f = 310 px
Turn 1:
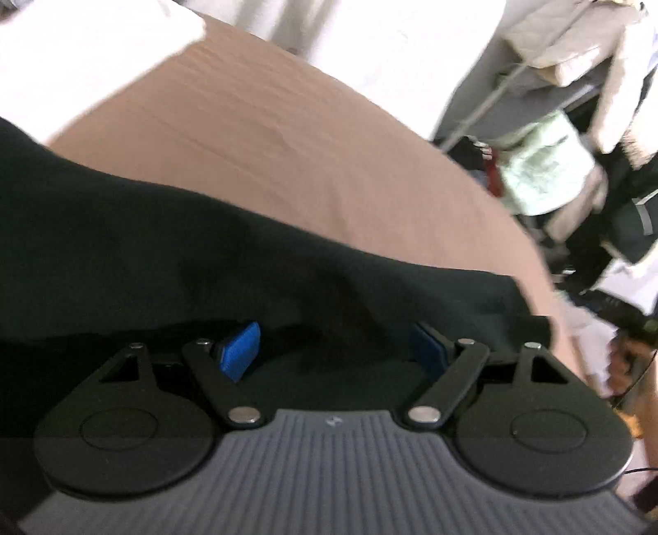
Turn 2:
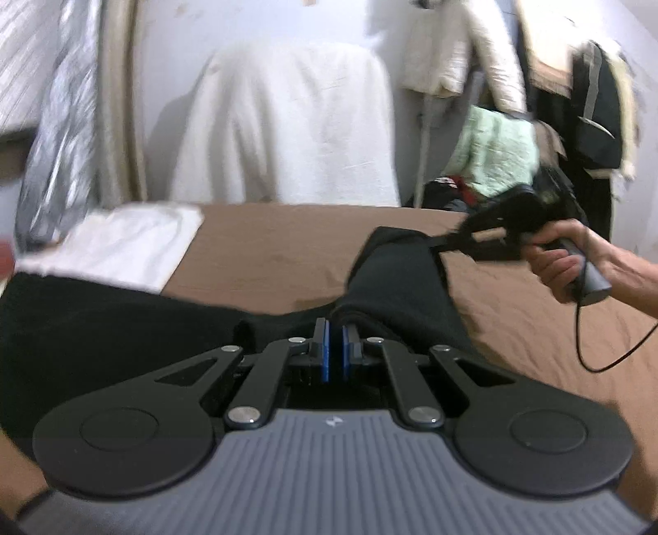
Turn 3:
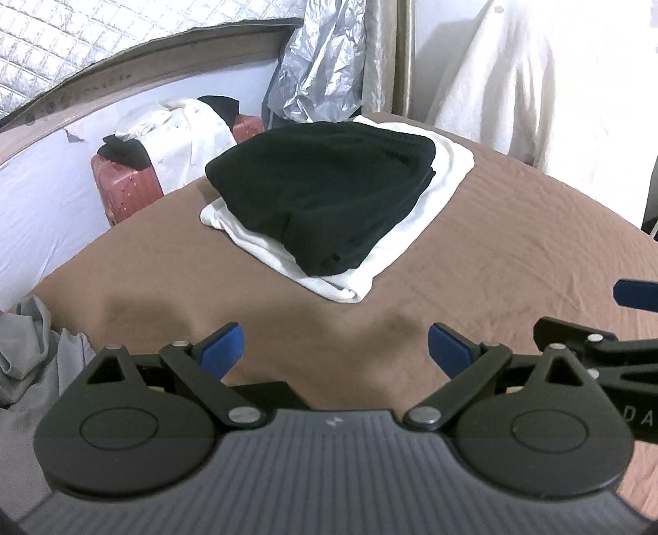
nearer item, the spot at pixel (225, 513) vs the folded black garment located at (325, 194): the spot at pixel (225, 513)
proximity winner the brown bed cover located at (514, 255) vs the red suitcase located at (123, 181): the brown bed cover
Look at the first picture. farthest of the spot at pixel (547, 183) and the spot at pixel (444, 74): the spot at pixel (547, 183)
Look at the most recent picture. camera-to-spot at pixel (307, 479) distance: 46mm
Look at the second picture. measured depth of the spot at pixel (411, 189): 1495mm
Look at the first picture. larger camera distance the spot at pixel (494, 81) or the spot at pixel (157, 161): the spot at pixel (494, 81)
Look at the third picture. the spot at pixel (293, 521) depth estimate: 37mm
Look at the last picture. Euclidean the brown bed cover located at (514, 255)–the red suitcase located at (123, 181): 788mm
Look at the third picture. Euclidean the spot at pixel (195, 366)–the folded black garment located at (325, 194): 368mm
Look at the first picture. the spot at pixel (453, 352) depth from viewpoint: 102mm
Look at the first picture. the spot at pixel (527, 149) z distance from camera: 1114mm
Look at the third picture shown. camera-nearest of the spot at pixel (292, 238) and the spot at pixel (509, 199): the spot at pixel (292, 238)
